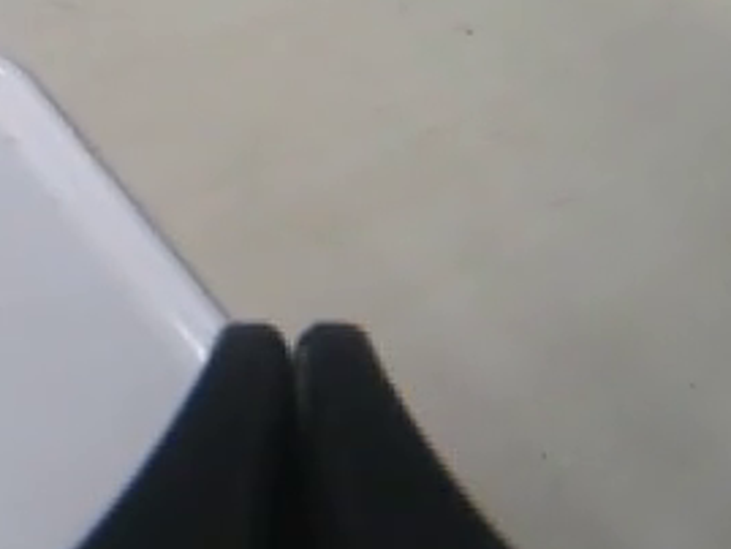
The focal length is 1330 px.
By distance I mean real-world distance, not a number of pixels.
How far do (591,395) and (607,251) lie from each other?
0.083 m

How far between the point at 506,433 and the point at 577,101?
0.211m

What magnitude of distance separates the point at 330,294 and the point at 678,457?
150 millimetres

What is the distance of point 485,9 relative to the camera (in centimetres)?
67.3

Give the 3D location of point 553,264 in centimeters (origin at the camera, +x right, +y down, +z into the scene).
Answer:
(7.9, -0.5, 57.9)

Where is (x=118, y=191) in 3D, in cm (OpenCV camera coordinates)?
(-9.0, -3.0, 48.6)

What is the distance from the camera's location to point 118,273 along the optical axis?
472mm

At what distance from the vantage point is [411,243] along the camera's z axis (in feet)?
1.800

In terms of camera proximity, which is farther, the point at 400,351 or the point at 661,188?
the point at 661,188

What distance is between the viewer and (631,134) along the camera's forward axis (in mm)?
664

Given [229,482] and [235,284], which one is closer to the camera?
[229,482]

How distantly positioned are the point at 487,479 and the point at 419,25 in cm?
24.0

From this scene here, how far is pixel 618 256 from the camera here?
602mm

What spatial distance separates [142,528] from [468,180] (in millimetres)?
509

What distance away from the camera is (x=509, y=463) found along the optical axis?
0.504 metres

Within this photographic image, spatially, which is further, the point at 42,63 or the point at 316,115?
the point at 316,115

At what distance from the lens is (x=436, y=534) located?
0.086m

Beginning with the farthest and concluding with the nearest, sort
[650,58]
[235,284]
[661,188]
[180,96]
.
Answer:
[650,58] → [661,188] → [180,96] → [235,284]

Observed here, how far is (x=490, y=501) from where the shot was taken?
491 mm

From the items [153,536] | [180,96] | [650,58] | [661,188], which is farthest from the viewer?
[650,58]

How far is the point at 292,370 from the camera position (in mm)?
107

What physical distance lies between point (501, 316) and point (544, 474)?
0.221 feet

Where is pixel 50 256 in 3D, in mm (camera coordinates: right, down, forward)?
(-109, -6, 463)
